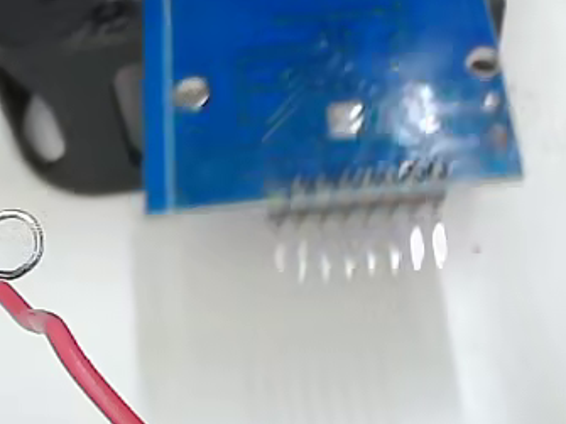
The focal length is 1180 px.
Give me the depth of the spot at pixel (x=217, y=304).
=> 33.2 cm, roughly.
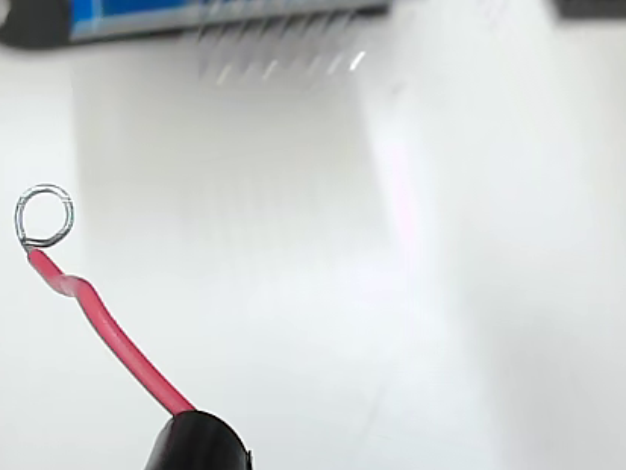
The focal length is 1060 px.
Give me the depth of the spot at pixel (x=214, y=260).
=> 29.0 cm, roughly.
